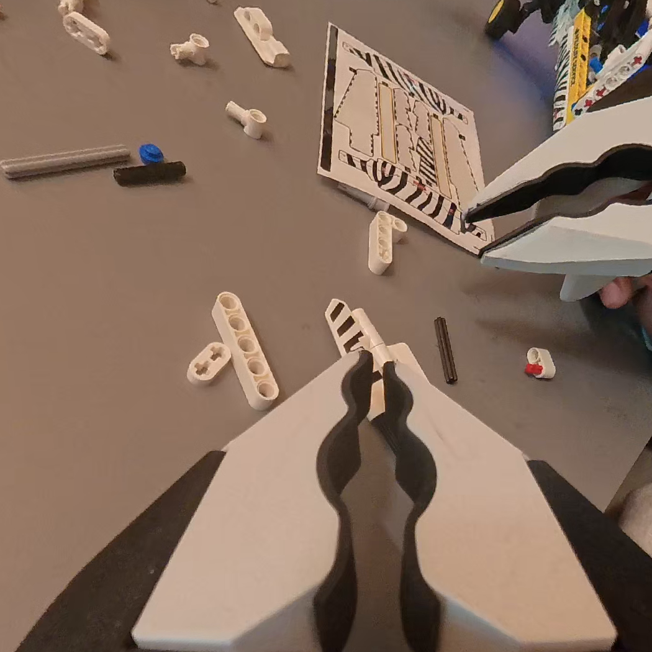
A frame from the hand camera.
distance from camera to pixel (507, 107) (cm) = 39
more distant of pixel (268, 298) / pixel (325, 405) = pixel (268, 298)
pixel (168, 648) camera range (cm) = 6
pixel (507, 107) ↔ pixel (268, 298) distance (cm) = 30
pixel (198, 370) camera distance (cm) = 16
sensor-to-pixel (537, 315) distance (cm) = 26
